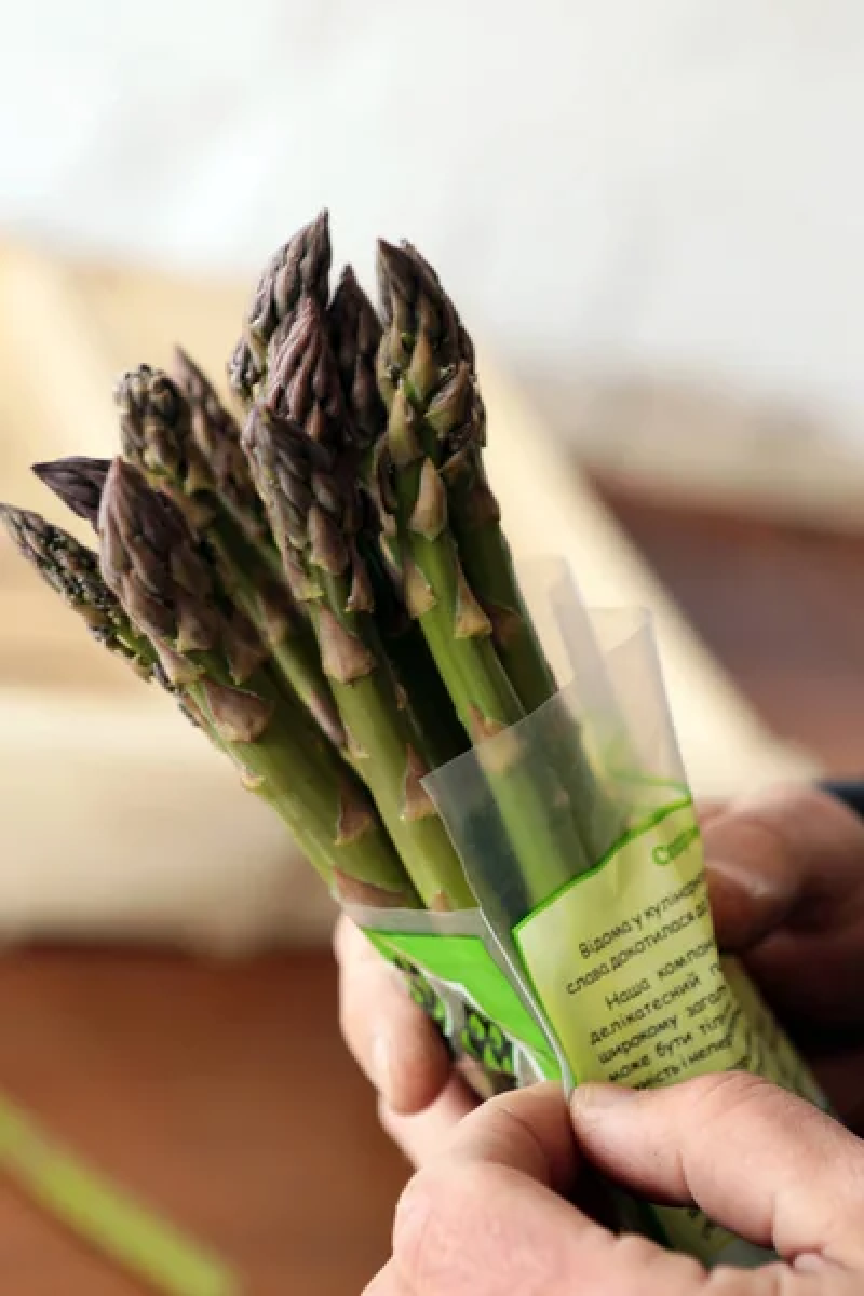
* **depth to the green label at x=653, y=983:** 34.7 cm
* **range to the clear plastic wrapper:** 33.9 cm
